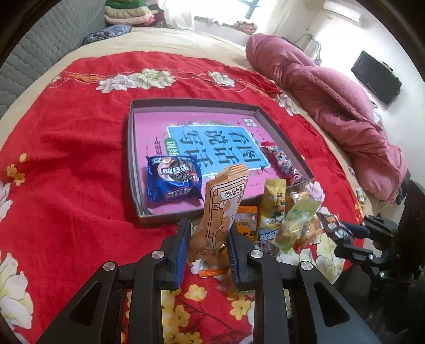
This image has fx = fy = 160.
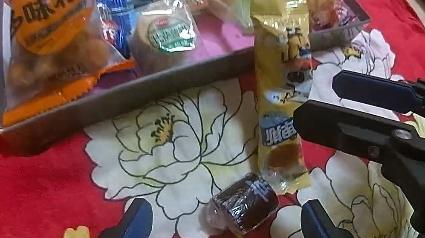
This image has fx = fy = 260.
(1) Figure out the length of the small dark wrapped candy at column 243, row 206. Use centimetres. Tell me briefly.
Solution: Approximately 3.8 cm.
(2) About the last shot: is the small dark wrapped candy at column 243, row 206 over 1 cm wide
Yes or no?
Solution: Yes
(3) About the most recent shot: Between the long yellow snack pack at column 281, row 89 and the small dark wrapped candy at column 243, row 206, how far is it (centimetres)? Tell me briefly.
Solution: They're about 6.5 cm apart.
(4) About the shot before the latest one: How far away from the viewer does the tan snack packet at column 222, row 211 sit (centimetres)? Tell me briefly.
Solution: I'd estimate 8.6 cm.
